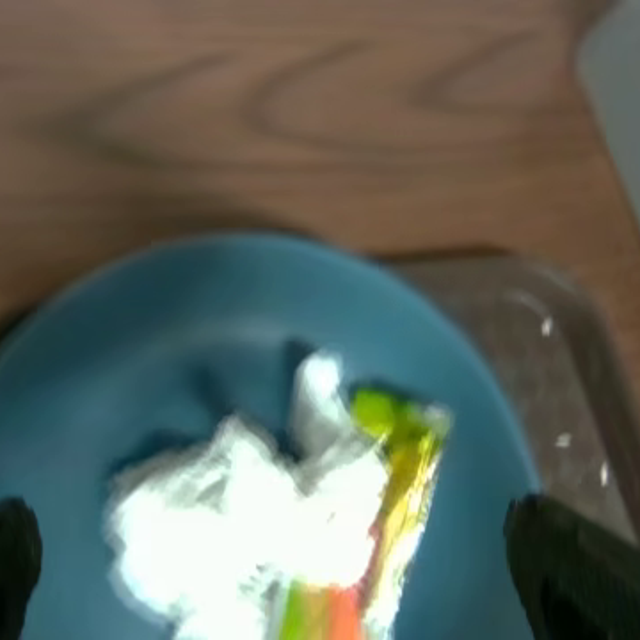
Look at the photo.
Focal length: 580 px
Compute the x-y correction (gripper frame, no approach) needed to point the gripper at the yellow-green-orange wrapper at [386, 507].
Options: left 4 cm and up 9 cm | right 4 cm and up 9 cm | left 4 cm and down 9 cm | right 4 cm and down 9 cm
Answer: right 4 cm and down 9 cm
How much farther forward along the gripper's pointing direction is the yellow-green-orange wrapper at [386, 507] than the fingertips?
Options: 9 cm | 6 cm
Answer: 9 cm
